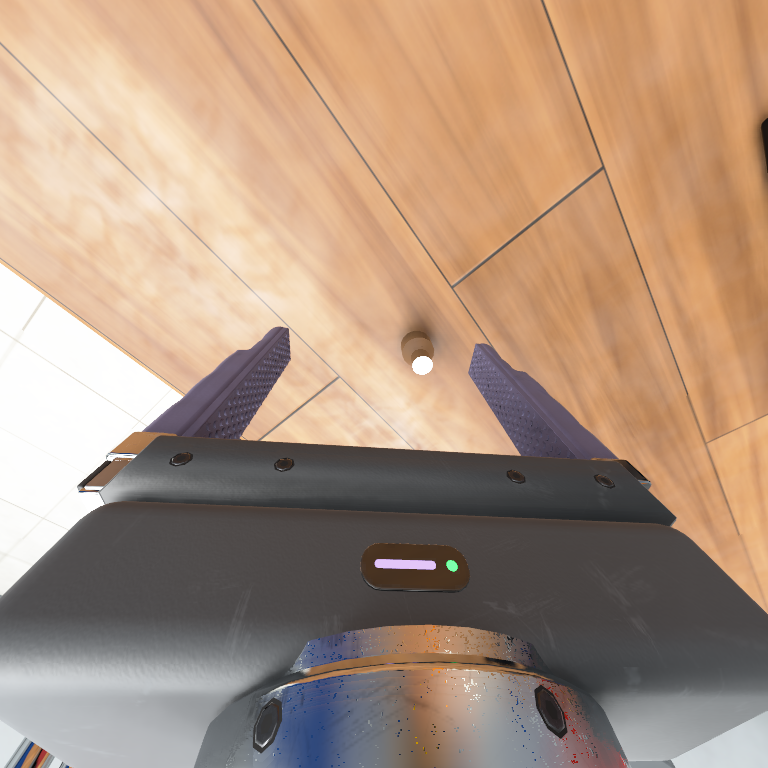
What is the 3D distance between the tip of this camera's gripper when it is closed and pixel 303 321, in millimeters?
91

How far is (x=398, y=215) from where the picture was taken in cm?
22.0

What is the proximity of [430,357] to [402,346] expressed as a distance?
2.7cm

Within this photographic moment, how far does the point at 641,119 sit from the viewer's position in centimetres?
19.7

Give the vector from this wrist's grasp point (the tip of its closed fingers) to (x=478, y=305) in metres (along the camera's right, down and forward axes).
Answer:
(0.083, -0.045, 0.046)

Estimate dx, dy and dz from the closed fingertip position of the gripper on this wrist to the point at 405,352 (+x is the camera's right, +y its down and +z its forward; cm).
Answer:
(1.9, -0.4, 4.2)

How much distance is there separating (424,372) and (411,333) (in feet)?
0.15

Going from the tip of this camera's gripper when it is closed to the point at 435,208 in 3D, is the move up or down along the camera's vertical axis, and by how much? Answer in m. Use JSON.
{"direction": "up", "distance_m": 0.108}

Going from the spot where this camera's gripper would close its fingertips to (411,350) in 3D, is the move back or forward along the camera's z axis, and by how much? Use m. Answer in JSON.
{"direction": "forward", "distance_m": 0.035}

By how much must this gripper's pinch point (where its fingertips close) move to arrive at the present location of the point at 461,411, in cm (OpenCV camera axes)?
(8.2, 5.2, 9.8)

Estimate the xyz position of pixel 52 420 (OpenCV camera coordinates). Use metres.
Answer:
(-1.480, 0.163, 1.302)

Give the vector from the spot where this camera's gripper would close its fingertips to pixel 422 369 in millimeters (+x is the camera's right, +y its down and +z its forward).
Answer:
(32, 12, 24)

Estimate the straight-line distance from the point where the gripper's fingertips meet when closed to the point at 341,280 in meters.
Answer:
0.08

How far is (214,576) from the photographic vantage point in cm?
4.7

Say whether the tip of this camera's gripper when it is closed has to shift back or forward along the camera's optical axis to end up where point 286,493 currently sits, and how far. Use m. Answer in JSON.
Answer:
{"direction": "back", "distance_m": 0.143}

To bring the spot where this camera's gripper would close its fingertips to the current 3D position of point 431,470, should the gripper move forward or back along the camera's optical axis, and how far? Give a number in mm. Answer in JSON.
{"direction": "back", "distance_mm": 133}

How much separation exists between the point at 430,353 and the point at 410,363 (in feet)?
0.06

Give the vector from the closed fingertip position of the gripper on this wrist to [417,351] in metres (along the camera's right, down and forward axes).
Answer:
(0.028, -0.003, 0.029)

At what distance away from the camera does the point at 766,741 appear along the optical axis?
4.923 ft

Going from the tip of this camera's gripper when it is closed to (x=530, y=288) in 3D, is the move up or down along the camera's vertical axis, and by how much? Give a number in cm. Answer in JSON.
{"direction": "up", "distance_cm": 5.8}
